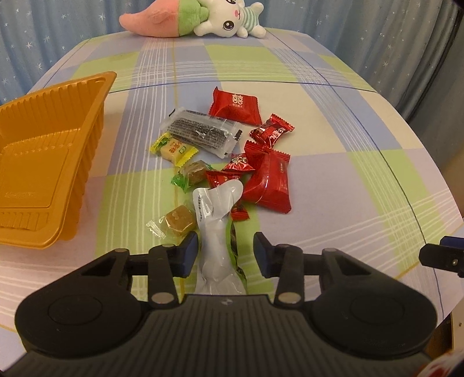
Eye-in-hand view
Q: Hey, which is nearer the camera, the green-wrapped brown candy at (192,173) or the small red twist candy at (272,130)?
A: The green-wrapped brown candy
Q: Does the yellow-wrapped candy at (173,149) fit in 1.1 cm of space side to side? Return a boolean.
A: False
Q: How far are the plaid-covered worktop at (333,130) and the pink carrot at (200,17) from each other?
A: Approximately 40.8 cm
Q: So which is further, the plaid-covered worktop or the white-and-silver packet?
A: The plaid-covered worktop
